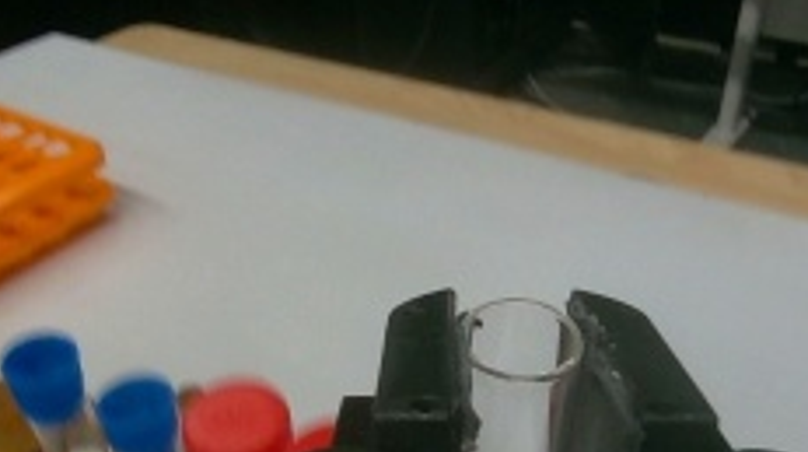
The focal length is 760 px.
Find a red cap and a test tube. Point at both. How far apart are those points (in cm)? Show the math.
Red cap: at (239, 422), depth: about 14.4 cm
Test tube: at (134, 404), depth: about 16.2 cm
Offset in the image plane: about 2.7 cm
Depth offset = 16.2 - 14.4 = 1.8 cm
Distance = sqrt(offset in the image plane^2 + depth offset^2) = sqrt(2.7^2 + 1.8^2) = 3.2 cm
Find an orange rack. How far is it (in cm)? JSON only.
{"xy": [1, 187], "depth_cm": 39.0}
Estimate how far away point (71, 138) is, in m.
0.422
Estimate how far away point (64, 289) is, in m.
0.396
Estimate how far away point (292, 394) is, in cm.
33.3
